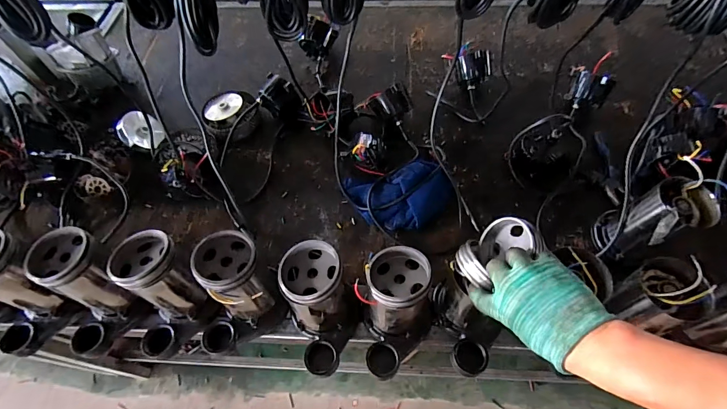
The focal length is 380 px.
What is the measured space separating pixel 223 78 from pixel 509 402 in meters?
1.375

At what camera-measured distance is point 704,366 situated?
0.306 metres

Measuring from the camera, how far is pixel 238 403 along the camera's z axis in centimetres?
129.8

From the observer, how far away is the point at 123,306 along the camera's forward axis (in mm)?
659

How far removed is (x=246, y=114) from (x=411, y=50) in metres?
0.494

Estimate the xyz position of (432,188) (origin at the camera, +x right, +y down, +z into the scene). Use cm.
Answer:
(13.9, -3.2, 76.0)

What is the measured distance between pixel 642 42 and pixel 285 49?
986mm

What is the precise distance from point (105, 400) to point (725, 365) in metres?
1.668

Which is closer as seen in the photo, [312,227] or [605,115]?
[312,227]

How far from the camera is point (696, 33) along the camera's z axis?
50.2 centimetres

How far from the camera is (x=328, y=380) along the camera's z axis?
4.406 ft

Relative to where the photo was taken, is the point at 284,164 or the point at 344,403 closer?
the point at 284,164

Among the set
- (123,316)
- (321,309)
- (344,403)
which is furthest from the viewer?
(344,403)

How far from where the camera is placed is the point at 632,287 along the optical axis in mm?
549

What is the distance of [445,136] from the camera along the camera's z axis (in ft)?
2.888

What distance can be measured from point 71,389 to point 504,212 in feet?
5.212

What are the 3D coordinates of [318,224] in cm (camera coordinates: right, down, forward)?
(-9.2, 4.2, 77.3)

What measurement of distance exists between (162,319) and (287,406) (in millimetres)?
807

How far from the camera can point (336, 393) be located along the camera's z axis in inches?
51.65

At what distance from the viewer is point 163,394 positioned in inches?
52.45

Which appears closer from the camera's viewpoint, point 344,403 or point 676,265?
point 676,265

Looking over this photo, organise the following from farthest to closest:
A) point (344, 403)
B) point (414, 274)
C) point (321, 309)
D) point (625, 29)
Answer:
point (344, 403) > point (625, 29) > point (321, 309) > point (414, 274)

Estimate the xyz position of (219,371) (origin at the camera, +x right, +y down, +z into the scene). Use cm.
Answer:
(-52.0, 60.1, 135.4)
